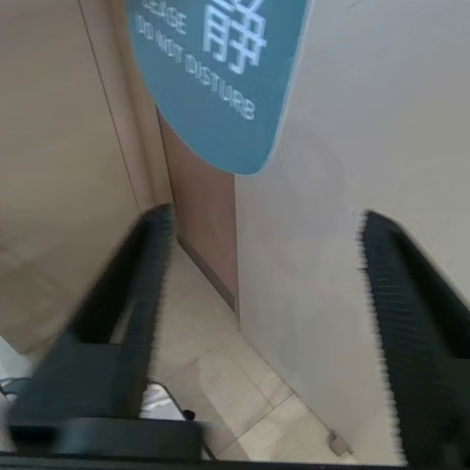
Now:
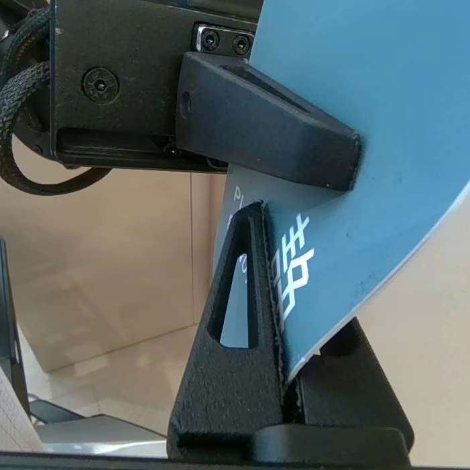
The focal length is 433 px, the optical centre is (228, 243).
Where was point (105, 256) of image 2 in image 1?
[48, 225]
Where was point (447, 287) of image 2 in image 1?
[368, 169]
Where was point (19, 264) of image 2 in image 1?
out of view
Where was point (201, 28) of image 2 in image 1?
out of view
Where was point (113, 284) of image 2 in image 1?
[64, 252]
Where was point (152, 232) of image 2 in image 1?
[90, 191]
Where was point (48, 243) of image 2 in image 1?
out of view
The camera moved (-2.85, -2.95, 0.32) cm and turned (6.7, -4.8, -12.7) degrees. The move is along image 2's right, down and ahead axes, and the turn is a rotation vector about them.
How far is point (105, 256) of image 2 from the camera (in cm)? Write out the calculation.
In image 1: (48, 225)
Lens distortion: small
With the camera's turn undone = (48, 225) rotated by (-6.7, 4.8, 12.7) degrees = (92, 241)
Parallax in y = 241 - 256 = -15 px
Pixels from centre = 241 - 243 = -2 px
Depth = (focal length · move down - pixels from centre · move ahead) / parallax = (433 · (-2.95) - (-2) · 0.32) / (-15) = (-1277.35 - (-0.64)) / (-15) = -1276.71 / (-15) = 85.1 cm
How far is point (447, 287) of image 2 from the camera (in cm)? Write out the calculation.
In image 1: (368, 169)
Lens distortion: small
With the camera's turn undone = (368, 169) rotated by (-6.7, 4.8, 12.7) degrees = (415, 256)
Parallax in x = 415 - 447 = -32 px
Pixels from centre = 415 - 228 = 187 px
Depth = (focal length · move right - pixels from centre · move ahead) / parallax = (433 · (-2.85) - 187 · 0.32) / (-32) = (-1234.05 - 59.84) / (-32) = -1293.89 / (-32) = 40.4 cm
